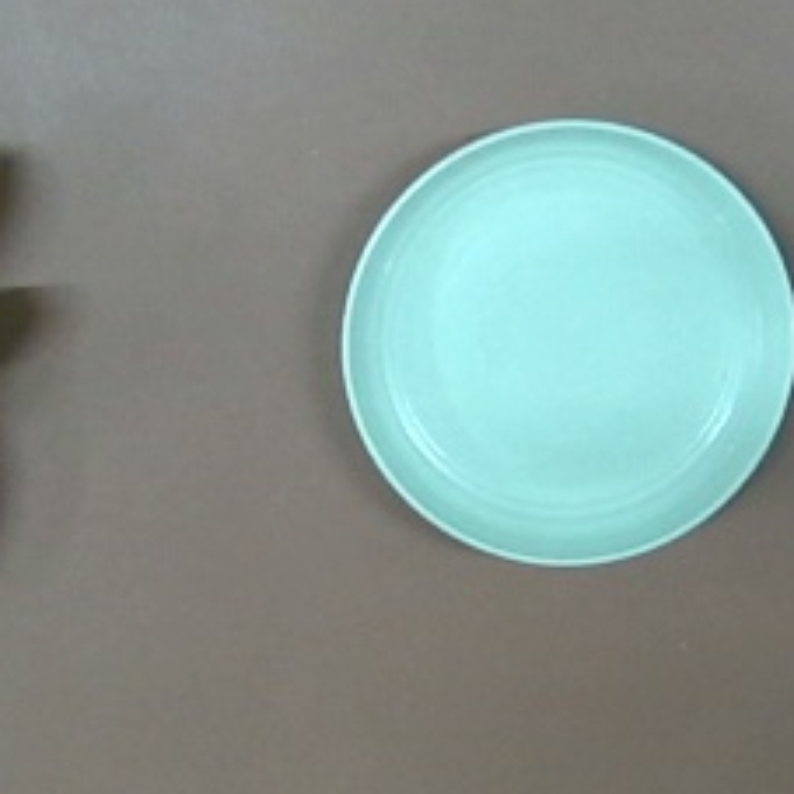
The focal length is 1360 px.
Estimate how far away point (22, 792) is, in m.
0.67
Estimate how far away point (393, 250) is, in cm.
59.9
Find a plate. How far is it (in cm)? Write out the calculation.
Pixel: (571, 299)
Opposite edges: (570, 120), (570, 564)
Apparent size = 564 - 120 = 444 px
True size: about 19.9 cm
Depth = focal length * true size / apparent size = 1360 * 19.9 / 444 = 61.0 cm
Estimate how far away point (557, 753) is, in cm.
66.2
